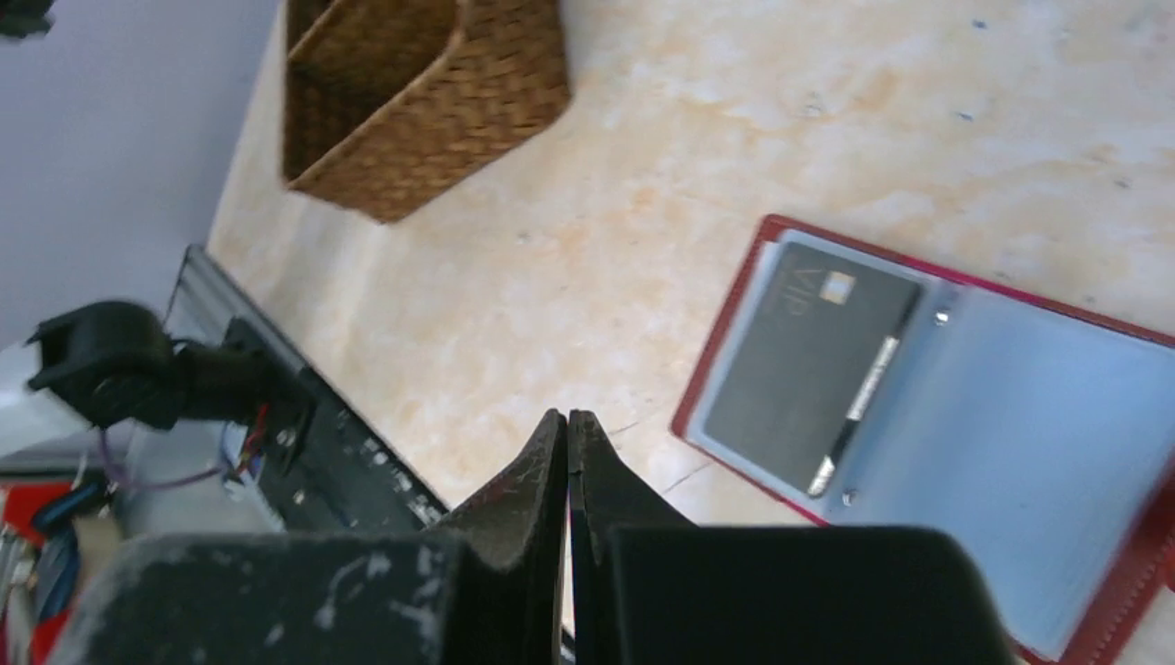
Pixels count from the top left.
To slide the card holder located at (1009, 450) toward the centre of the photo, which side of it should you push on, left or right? Right
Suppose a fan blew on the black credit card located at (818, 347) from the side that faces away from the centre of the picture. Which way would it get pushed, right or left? Left
